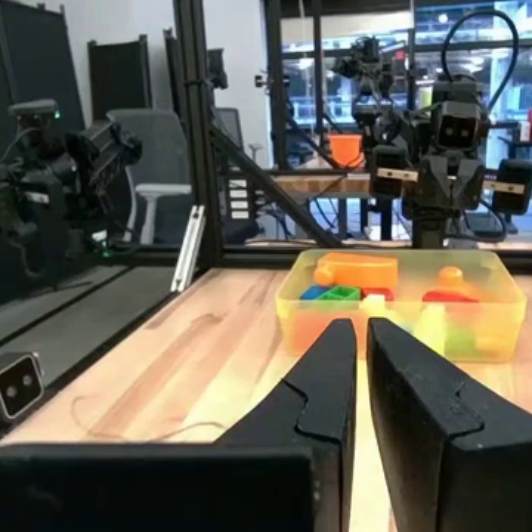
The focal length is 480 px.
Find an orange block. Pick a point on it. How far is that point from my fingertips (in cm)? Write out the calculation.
Where the fingertips would meet: pixel (369, 344), depth ~ 10.9 cm
Orange block: pixel (356, 271), depth ~ 60.0 cm
Ahead = object depth - fingertip depth = 60.0 - 10.9 = 49.1 cm
Right of the fingertips ~ 3.2 cm
Down from the fingertips ~ -0.8 cm
Straight-line distance = sqrt(ahead**2 + right**2 + down**2) = sqrt(49.1**2 + 3.2**2 + (-0.8)**2) = 49.2 cm
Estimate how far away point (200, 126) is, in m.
0.747
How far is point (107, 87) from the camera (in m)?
3.283
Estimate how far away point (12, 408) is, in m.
0.400
